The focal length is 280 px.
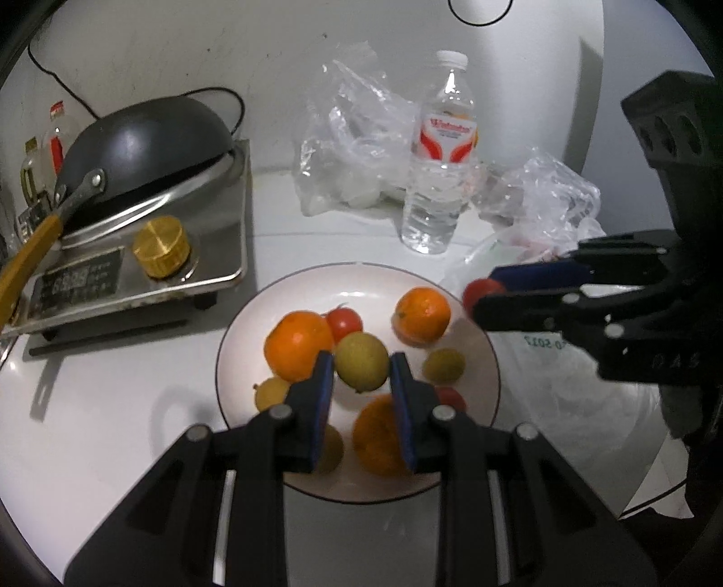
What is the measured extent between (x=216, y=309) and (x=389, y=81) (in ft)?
1.816

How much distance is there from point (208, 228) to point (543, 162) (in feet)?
1.232

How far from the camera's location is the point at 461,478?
5.2cm

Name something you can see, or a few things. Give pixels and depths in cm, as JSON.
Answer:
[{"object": "orange", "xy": [377, 436], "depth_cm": 11.2}, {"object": "dark wok", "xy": [149, 145], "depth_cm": 20.5}, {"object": "small yellow-green fruit", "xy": [444, 366], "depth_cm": 16.6}]

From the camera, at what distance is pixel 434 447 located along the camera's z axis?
2.66 inches

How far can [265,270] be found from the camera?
268 mm

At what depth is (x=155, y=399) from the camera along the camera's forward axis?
14.9cm

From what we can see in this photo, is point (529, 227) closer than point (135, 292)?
No

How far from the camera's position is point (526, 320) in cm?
10.0

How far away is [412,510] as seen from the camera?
11.6cm

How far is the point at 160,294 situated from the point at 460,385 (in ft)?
0.675

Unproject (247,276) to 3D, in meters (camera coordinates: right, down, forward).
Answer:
(-0.111, -0.016, 0.260)

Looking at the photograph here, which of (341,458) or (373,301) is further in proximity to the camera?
(373,301)

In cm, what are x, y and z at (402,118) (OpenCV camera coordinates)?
(4.7, -18.8, 25.5)

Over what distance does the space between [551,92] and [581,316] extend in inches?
36.32

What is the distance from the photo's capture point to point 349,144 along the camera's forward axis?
0.293 meters

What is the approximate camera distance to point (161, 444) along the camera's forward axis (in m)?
0.126
